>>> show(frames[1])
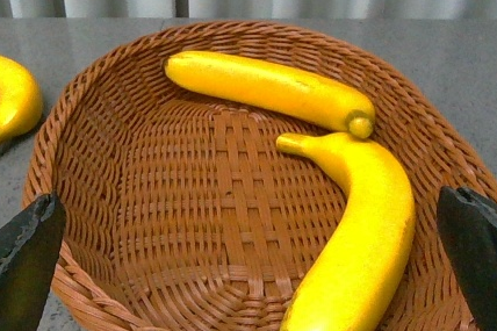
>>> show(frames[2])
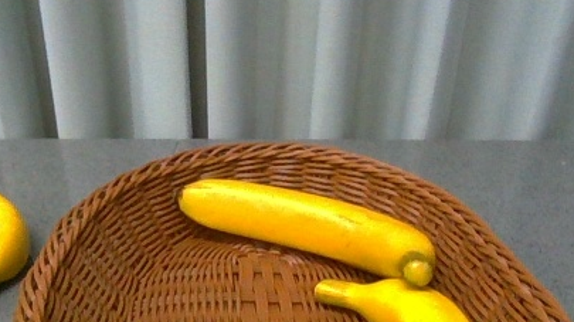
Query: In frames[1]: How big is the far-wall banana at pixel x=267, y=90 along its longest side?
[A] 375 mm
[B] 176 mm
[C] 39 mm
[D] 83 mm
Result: [B] 176 mm
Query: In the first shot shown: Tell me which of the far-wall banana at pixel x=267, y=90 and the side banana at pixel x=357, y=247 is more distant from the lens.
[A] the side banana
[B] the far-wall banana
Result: [B] the far-wall banana
